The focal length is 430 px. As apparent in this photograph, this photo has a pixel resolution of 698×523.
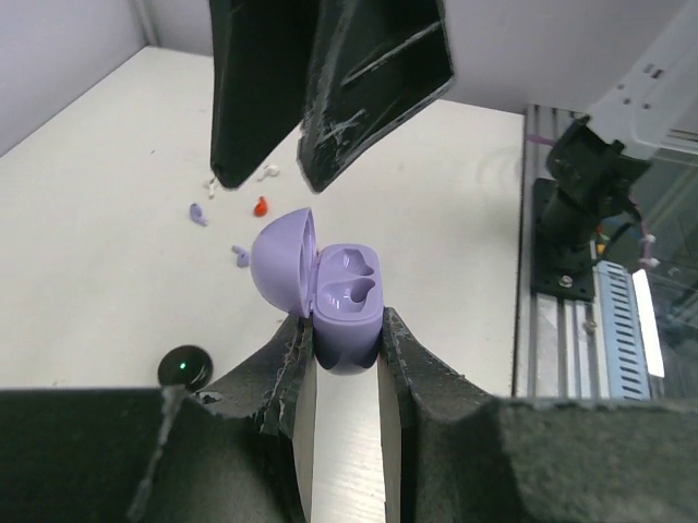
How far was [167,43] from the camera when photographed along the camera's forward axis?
830 millimetres

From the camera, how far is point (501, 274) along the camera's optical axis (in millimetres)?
493

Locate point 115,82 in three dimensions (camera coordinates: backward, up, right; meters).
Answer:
(-0.721, 0.313, -0.399)

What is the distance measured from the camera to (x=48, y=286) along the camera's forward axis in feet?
1.497

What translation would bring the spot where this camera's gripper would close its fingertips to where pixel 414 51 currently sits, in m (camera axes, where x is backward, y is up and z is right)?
(-0.011, 0.099, 0.025)

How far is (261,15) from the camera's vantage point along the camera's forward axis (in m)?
0.171

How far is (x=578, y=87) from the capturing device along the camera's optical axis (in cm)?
69.6

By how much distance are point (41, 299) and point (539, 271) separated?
0.545m

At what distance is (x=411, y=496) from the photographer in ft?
0.217

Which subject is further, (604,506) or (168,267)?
(168,267)

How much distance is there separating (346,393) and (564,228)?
315mm

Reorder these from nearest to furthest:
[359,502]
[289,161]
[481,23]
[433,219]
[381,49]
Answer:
1. [381,49]
2. [359,502]
3. [433,219]
4. [289,161]
5. [481,23]

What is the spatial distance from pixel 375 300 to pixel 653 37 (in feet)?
2.448

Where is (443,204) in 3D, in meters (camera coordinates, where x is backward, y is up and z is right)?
(-0.562, 0.081, 0.123)

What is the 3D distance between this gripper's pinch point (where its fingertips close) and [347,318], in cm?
3.3

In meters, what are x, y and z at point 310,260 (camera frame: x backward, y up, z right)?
(-0.130, 0.001, -0.012)

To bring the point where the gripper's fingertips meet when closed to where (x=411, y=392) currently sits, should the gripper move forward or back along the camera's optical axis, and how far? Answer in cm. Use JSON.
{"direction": "back", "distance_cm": 7.3}

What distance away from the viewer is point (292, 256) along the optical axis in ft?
0.383

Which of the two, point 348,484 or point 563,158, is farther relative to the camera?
point 563,158

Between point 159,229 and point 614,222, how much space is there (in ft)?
1.884

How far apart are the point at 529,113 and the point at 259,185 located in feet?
1.539

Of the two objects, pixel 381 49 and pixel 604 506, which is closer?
pixel 604 506

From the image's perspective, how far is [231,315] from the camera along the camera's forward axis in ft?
1.454

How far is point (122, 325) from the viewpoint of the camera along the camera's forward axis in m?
0.431

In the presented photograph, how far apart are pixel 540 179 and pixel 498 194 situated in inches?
2.74

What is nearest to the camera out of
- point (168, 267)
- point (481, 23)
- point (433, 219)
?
point (168, 267)

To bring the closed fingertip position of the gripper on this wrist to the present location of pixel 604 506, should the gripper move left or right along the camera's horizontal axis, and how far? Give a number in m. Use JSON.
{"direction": "right", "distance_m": 0.017}
